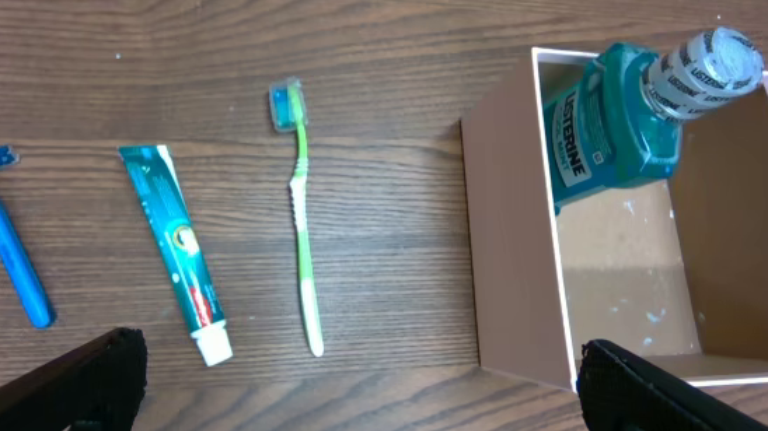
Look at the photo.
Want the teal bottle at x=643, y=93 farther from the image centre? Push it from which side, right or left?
left
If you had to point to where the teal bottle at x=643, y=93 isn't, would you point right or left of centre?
left
